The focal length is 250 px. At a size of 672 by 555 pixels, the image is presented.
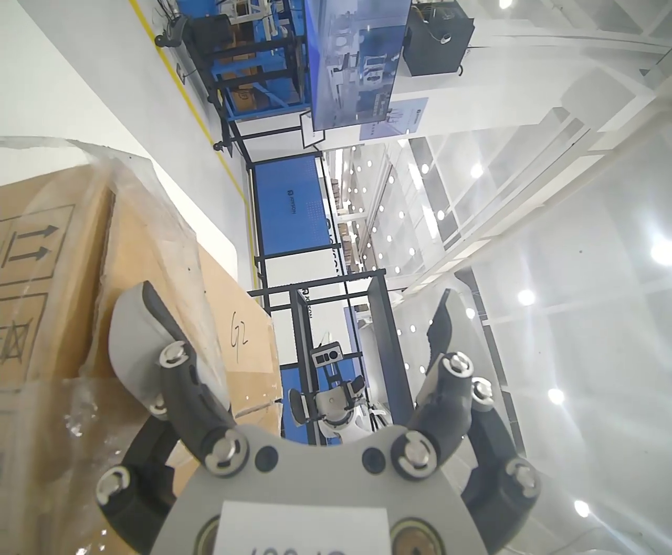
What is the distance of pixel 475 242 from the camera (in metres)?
4.714

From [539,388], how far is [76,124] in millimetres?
5645

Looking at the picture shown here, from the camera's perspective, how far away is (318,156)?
12.119 feet

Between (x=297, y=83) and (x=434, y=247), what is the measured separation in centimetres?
423.7

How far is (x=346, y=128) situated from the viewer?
318.7 centimetres

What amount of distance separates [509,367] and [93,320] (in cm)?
577.7

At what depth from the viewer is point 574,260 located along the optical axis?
3700mm

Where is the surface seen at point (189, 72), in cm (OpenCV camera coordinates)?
(-114.9, -182.5, 207.7)

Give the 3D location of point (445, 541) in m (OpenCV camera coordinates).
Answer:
(0.024, 0.050, 0.045)

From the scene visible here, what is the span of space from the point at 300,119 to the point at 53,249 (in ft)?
10.803

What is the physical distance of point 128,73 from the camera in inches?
50.74

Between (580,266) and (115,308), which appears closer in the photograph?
(115,308)

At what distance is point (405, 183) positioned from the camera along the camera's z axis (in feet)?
17.345

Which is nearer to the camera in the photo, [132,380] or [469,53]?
[132,380]

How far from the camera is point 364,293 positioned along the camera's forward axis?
47.01 inches

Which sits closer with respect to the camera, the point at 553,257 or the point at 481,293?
the point at 553,257

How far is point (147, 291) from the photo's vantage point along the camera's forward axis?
9.3 cm
